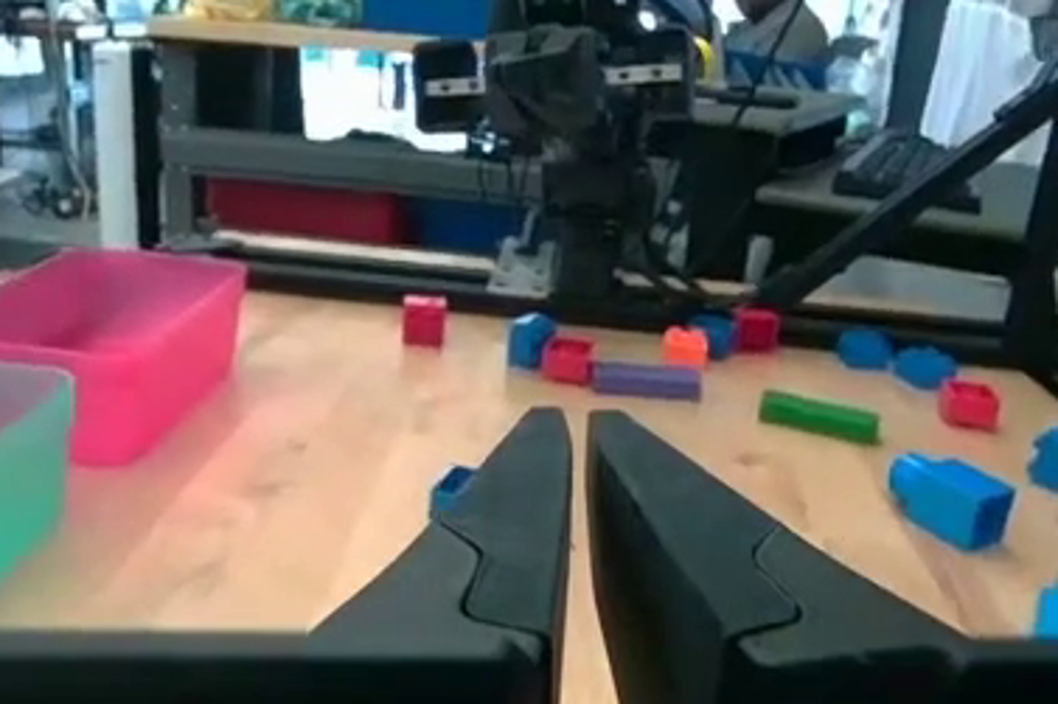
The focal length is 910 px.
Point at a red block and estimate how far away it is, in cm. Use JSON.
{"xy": [969, 396], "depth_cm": 61.4}
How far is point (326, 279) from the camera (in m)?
0.77
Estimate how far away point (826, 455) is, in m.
0.56
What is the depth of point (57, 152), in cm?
392.9
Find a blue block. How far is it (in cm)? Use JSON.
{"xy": [955, 497], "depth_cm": 46.4}
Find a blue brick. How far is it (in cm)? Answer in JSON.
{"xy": [531, 326], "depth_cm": 64.7}
